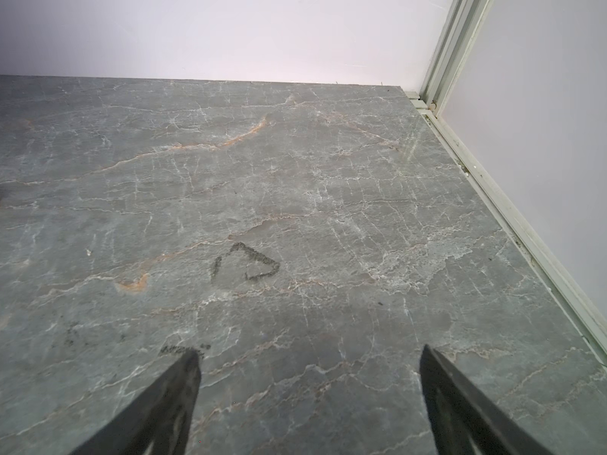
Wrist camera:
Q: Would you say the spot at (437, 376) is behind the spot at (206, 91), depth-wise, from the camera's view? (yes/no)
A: no
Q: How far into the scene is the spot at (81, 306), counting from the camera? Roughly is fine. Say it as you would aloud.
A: seventeen centimetres
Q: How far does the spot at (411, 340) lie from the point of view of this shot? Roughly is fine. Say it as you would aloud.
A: seventeen centimetres
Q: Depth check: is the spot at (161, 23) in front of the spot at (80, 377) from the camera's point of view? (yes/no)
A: no
